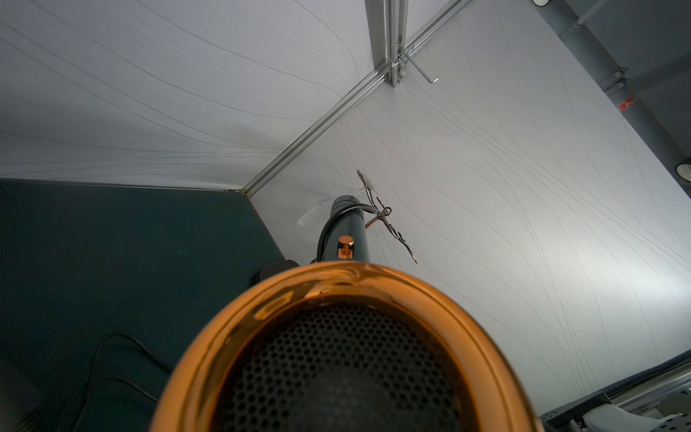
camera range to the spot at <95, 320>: 11.4 in
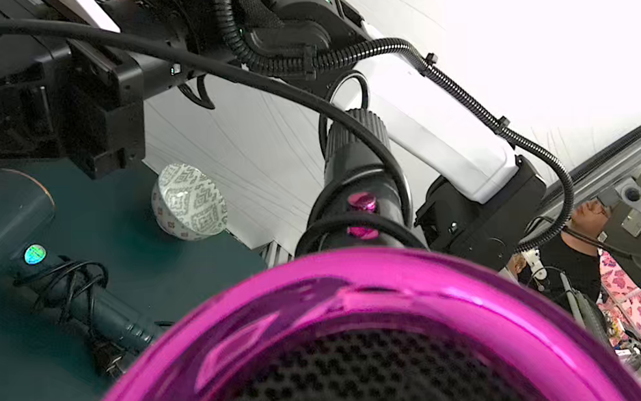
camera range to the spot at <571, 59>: 25.8 in
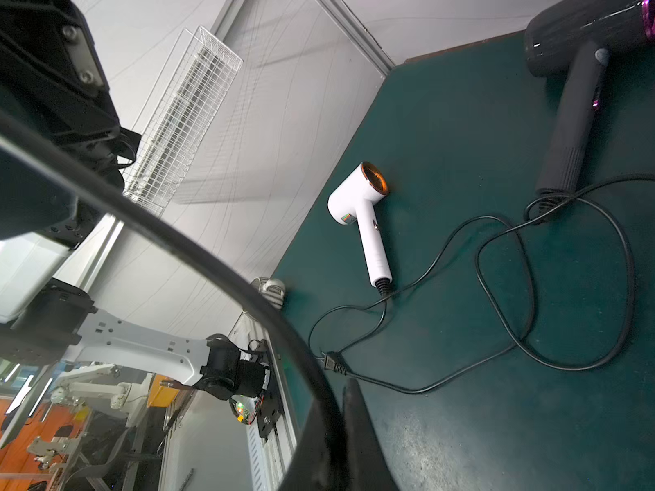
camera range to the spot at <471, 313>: 13.0 in
